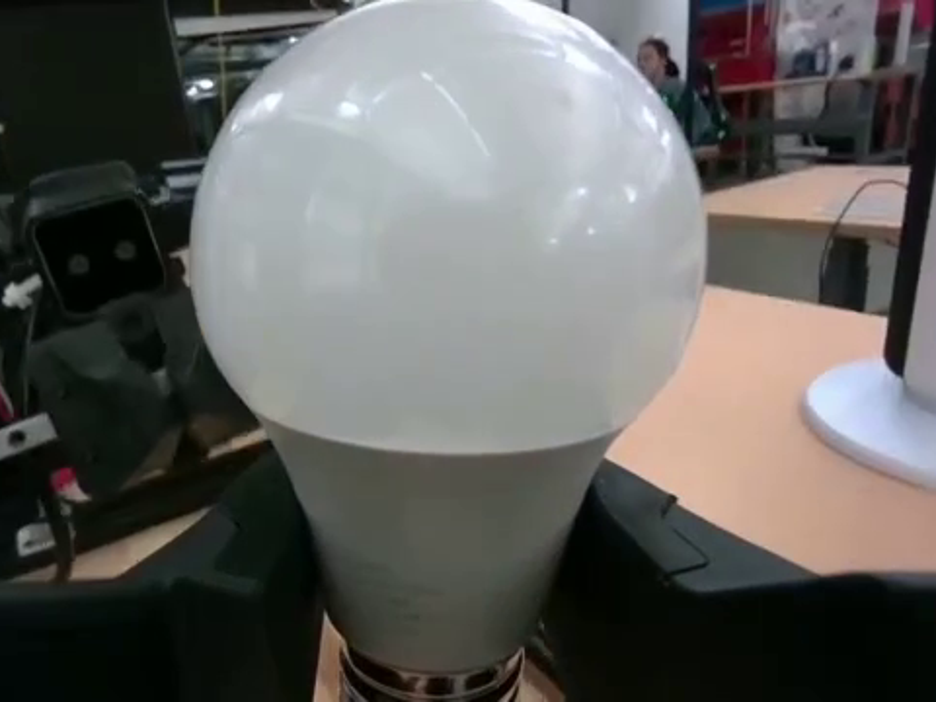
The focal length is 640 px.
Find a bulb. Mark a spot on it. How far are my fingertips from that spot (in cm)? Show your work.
Where the fingertips would meet: pixel (445, 458), depth ≈ 10.9 cm
Bulb: pixel (447, 293), depth ≈ 5.9 cm
Forward = object depth - fingertip depth = 5.9 - 10.9 = -5.0 cm
Right of the fingertips ≈ -0.5 cm
Down from the fingertips ≈ -2.4 cm
Straight-line distance = √(forward² + right² + down²) = √((-5.0)² + (-0.5)² + (-2.4)²) = 5.6 cm
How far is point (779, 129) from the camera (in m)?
4.739
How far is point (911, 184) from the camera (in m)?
0.575
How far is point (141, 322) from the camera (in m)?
0.242
